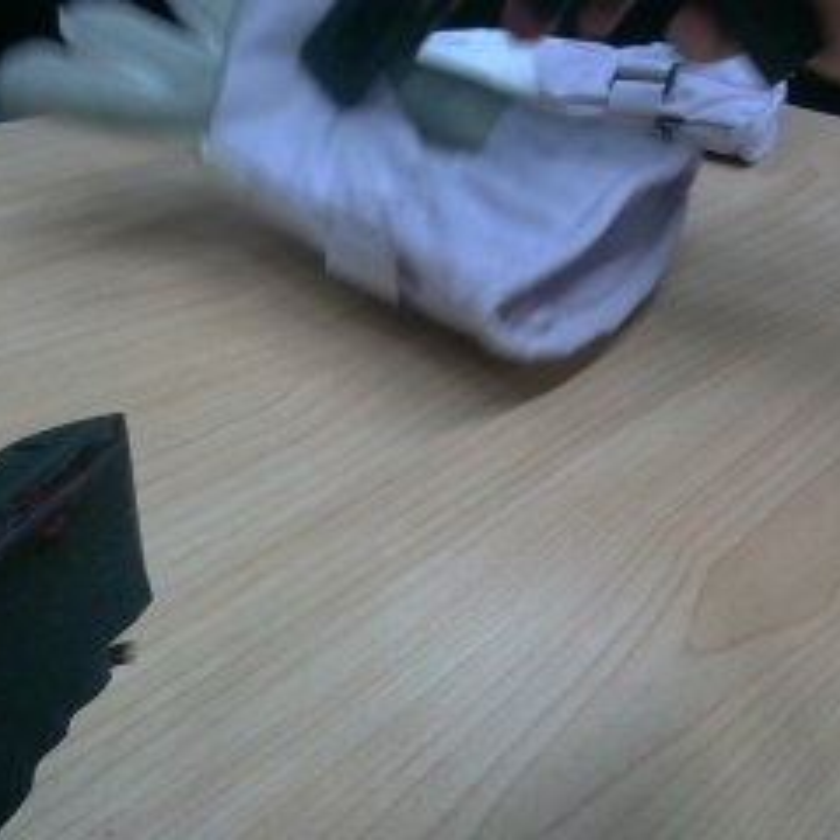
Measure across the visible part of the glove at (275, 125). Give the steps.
Actual span ≈ 23.0 cm
Endpoints: (63, 45), (661, 273)
Span in pixels = sqrt((661 - 63)^2 + (273 - 45)^2) = 640 px
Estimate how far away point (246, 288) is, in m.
0.27
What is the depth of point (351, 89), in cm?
24.7
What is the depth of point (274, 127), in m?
0.25
